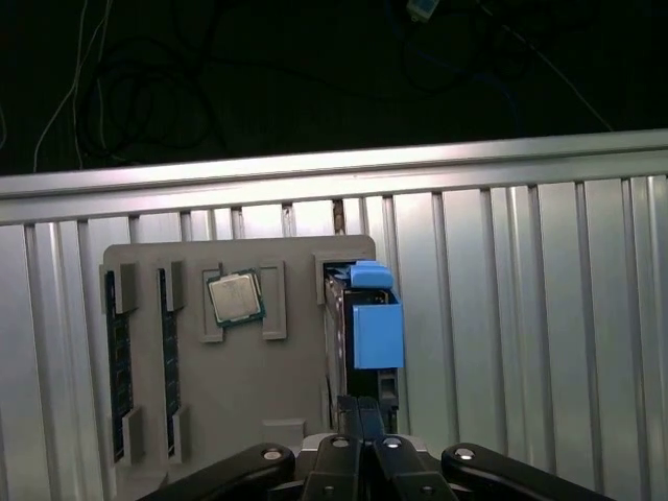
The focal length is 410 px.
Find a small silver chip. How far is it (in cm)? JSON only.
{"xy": [235, 292], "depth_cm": 30.2}
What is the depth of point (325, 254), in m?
0.304
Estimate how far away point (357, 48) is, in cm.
110.7
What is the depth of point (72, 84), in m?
1.103
